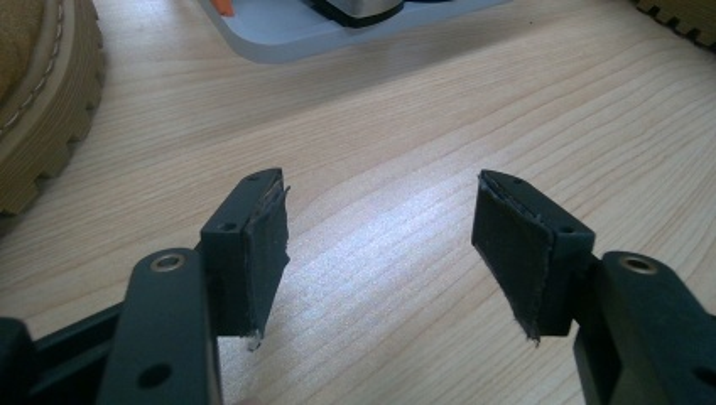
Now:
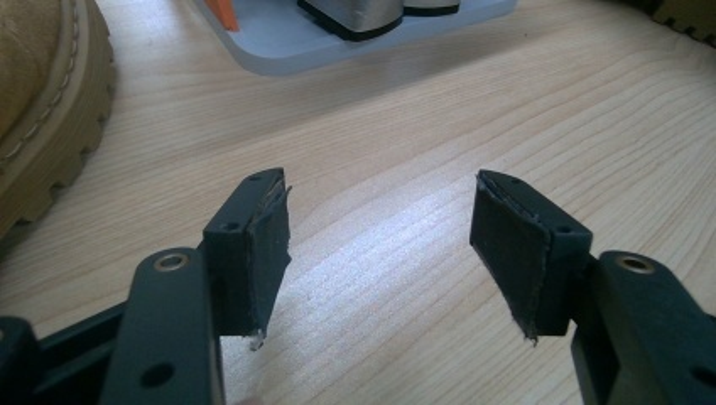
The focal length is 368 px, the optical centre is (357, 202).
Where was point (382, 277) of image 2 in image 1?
[381, 272]
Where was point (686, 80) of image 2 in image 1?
[695, 70]
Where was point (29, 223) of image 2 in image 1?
[12, 216]
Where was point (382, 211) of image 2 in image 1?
[381, 204]
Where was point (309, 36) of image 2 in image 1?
[307, 22]
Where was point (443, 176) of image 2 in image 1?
[444, 168]
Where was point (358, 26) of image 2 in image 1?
[358, 11]
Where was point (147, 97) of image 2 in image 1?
[138, 84]
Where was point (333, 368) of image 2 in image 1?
[330, 366]
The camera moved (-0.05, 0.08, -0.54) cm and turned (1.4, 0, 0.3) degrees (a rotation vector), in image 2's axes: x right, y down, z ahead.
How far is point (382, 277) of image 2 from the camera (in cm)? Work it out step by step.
In image 1: (381, 272)
Lens distortion: small
Corrected for the turn = (381, 272) rotated by (-1.4, 0, -0.3) degrees = (382, 281)
Shift in y = 281 - 277 = 4 px, too small to triangulate
Depth by eye ≈ 15.3 cm
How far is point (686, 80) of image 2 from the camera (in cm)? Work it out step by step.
In image 1: (695, 70)
Lens distortion: small
Corrected for the turn = (695, 70) rotated by (-1.4, 0, -0.3) degrees = (691, 78)
Shift in x = 691 - 686 = 5 px, too small to triangulate
Depth by eye ≈ 28.7 cm
